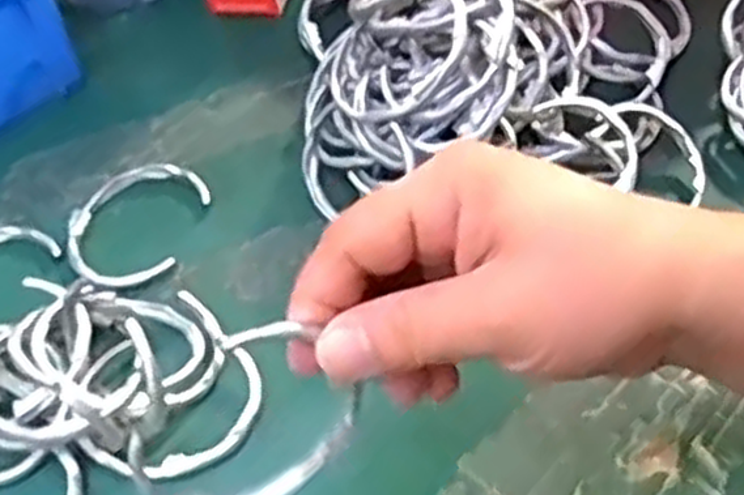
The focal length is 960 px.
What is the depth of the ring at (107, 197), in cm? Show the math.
Endpoints: (76, 209), (208, 208)
Physical size ≈ 5.8 cm
Size in the image = √((208 - 76)² + (209 - 208)²) = 132 px
Depth = focal length × physical size / size in the image = 960 × 5.8 / 132 = 42.2 cm
